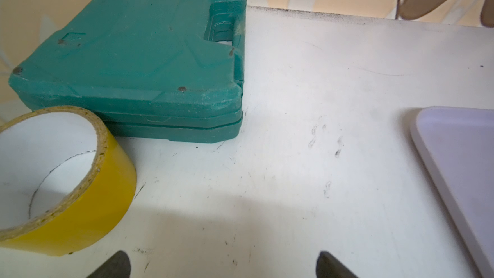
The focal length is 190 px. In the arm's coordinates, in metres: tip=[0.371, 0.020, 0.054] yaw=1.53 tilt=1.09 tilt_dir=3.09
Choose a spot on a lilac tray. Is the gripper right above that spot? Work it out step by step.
Lilac tray: pixel (446, 149)
Spot straight below the gripper: (222, 271)
Offset right in the image ≈ 0.211 m
Offset up in the image ≈ 0.093 m
Image right, in the arm's axes = (cos(yaw), sin(yaw)) = (cos(1.53), sin(1.53)) = (0.041, 0.999)
Image up, in the arm's axes = (-sin(yaw), cos(yaw)) = (-0.999, 0.041)
Move = offset right * image right + offset up * image up = 0.211 * (0.041, 0.999) + 0.093 * (-0.999, 0.041) = (-0.084, 0.215) m
New position = tip + move = (0.371, 0.020) + (-0.084, 0.215) = (0.287, 0.235) m
Length of the move = sqrt((-0.084)^2 + 0.215^2) = 0.231 m
Lined up (within 0.02 m)? 0.231 >= 0.02, so no
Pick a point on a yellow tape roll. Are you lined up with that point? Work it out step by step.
Yellow tape roll: pixel (6, 170)
Spot straight below the gripper: (222, 271)
Offset right in the image ≈ -0.158 m
Offset up in the image ≈ 0.057 m
Image right, in the arm's axes = (cos(yaw), sin(yaw)) = (cos(1.53), sin(1.53)) = (0.041, 0.999)
Image up, in the arm's axes = (-sin(yaw), cos(yaw)) = (-0.999, 0.041)
Move = offset right * image right + offset up * image up = -0.158 * (0.041, 0.999) + 0.057 * (-0.999, 0.041) = (-0.063, -0.156) m
New position = tip + move = (0.371, 0.020) + (-0.063, -0.156) = (0.308, -0.136) m
Length of the move = sqrt((-0.063)^2 + (-0.156)^2) = 0.168 m
Lined up (within 0.02 m)? 0.168 >= 0.02, so no
